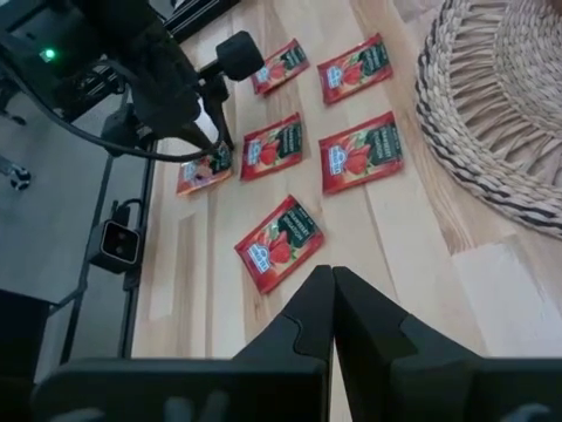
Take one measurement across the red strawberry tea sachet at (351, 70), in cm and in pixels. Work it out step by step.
Physical size ≈ 7.2 cm
Endpoints: (322, 84), (387, 54)
Size in pixels = √((387 - 322)² + (84 - 54)²) = 72 px
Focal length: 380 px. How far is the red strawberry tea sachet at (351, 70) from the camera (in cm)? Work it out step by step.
Distance = focal length × physical size / size in pixels = 380 × 7.2 / 72 = 38.0 cm
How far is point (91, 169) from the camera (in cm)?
264.7
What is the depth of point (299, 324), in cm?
7.0
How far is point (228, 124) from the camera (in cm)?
47.9
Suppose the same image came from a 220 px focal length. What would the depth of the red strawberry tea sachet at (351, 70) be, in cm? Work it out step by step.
Distance = focal length × physical size / size in pixels = 220 × 7.2 / 72 = 22.0 cm
